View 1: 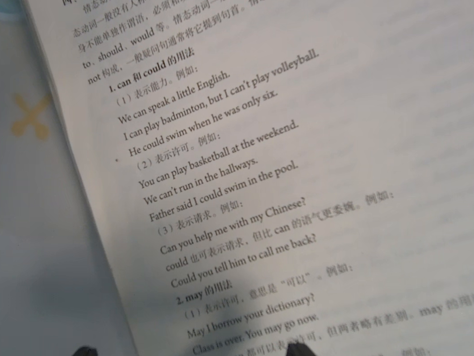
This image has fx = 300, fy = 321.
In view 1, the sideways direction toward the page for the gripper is right.
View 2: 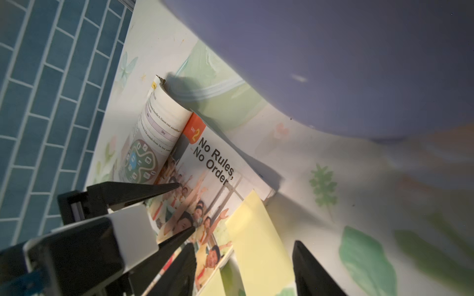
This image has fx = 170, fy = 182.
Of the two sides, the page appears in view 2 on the left.
